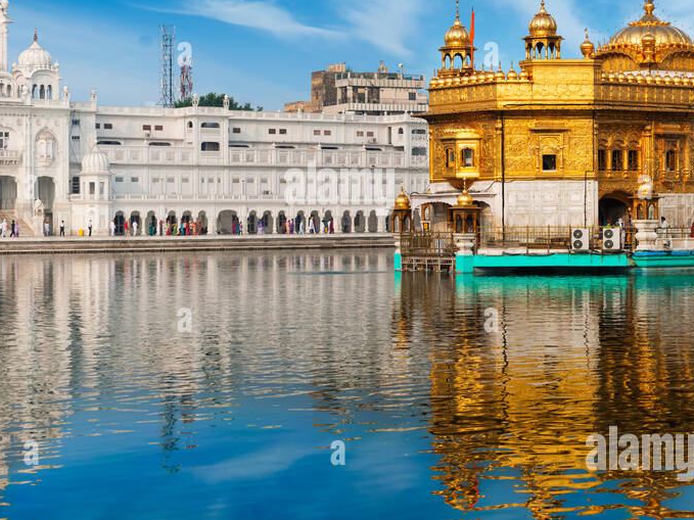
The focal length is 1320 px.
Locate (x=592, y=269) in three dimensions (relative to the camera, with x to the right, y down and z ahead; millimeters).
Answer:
(9621, 359, 51916)

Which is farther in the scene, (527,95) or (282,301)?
(527,95)

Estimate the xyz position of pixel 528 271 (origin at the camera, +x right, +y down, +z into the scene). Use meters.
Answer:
(7.20, 0.44, 52.37)

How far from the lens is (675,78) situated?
6207 centimetres

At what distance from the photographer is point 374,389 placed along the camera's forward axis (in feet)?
66.4

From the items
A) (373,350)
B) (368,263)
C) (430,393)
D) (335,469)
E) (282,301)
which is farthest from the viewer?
(368,263)

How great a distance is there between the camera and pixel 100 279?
50812 millimetres

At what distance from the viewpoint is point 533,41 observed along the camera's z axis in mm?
59283

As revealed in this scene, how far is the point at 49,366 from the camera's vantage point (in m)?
23.1

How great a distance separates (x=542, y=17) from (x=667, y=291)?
20767mm

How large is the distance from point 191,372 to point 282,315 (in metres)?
11.1

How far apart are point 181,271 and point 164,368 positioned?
35348mm

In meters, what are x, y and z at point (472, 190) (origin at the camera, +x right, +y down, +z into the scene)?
(5.58, -3.09, 58.64)

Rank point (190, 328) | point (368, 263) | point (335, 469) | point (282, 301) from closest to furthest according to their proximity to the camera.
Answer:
1. point (335, 469)
2. point (190, 328)
3. point (282, 301)
4. point (368, 263)

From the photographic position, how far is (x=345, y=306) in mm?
35843

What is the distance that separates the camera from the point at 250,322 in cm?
3124

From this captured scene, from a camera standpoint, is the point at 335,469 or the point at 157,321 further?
the point at 157,321

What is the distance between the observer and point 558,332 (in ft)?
93.6

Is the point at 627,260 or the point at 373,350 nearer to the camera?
the point at 373,350

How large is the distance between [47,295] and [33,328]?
37.9 feet

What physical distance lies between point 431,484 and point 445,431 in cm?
292

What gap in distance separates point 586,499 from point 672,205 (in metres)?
50.8

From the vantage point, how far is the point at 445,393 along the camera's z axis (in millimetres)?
19705
